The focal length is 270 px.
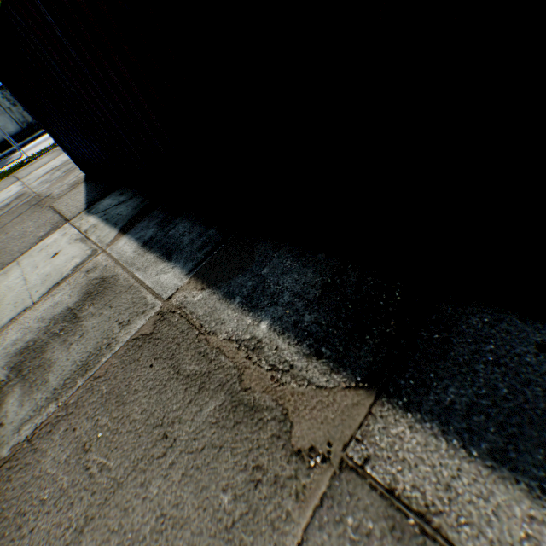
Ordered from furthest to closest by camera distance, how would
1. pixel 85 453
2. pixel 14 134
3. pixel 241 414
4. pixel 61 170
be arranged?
pixel 14 134, pixel 61 170, pixel 85 453, pixel 241 414

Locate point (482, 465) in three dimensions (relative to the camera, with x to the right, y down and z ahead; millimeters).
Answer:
(898, 824, 1170)

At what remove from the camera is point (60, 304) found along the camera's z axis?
3.26 meters

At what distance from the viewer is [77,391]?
7.42 feet

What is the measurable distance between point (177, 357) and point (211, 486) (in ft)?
3.02

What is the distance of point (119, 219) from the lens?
4.37m

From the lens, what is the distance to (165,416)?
6.01 feet

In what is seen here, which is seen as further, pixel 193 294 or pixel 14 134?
pixel 14 134

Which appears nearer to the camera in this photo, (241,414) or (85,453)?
(241,414)

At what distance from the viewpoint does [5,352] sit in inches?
118

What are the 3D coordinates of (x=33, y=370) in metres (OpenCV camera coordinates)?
(-2.31, 0.94, 2.63)

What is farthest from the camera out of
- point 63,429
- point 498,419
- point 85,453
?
point 63,429

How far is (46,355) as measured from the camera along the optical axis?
8.92 ft

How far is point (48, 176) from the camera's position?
8844 mm

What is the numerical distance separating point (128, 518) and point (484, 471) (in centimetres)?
181

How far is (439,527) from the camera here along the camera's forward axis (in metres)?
1.10

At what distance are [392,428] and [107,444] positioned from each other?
1827mm

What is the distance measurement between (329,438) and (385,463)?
27cm

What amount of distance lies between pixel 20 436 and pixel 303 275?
8.46 ft

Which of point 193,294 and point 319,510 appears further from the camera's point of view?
point 193,294

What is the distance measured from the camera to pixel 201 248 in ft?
9.86

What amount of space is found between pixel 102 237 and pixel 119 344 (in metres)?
2.36

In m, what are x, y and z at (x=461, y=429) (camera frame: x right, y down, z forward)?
(0.88, 0.73, 1.27)
